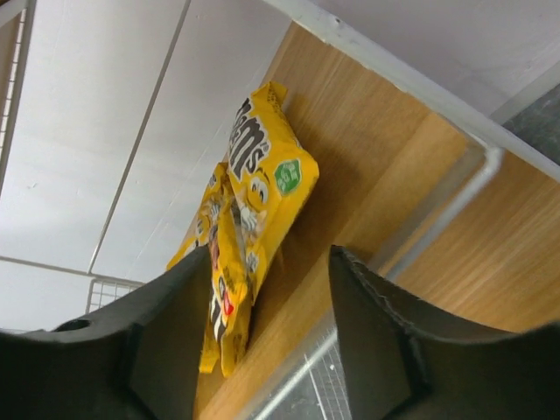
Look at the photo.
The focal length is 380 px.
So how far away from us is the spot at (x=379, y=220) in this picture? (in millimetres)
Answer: About 143 millimetres.
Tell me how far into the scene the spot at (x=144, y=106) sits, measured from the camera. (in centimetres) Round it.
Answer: 37 centimetres, roughly.
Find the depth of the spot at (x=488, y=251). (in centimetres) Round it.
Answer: About 35 centimetres.
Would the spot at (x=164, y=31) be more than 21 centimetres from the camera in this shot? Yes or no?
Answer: Yes.
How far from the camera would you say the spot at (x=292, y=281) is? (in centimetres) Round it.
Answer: Estimated at 18 centimetres.
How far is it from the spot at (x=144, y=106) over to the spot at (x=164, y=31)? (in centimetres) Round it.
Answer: They're about 8 centimetres apart.
